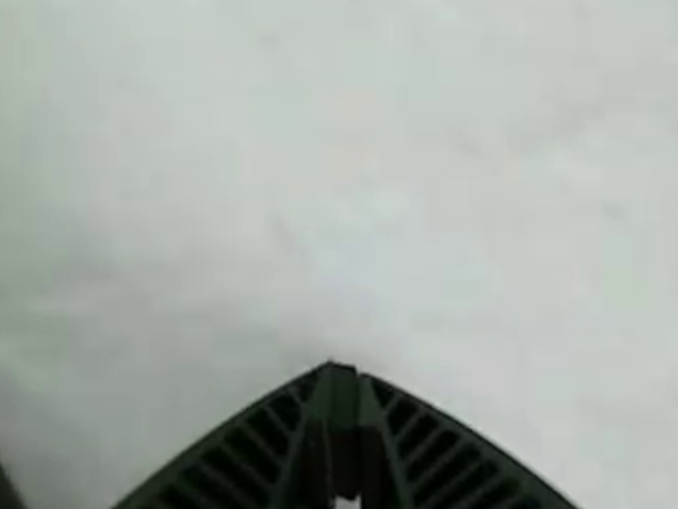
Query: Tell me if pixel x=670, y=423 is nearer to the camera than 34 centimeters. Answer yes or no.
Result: yes
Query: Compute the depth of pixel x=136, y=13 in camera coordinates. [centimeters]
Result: roughly 14.5 centimeters
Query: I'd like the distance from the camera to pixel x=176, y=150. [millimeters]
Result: roughly 147 millimeters
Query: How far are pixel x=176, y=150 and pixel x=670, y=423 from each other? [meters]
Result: roughly 0.089 meters
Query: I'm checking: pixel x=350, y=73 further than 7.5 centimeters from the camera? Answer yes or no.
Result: yes
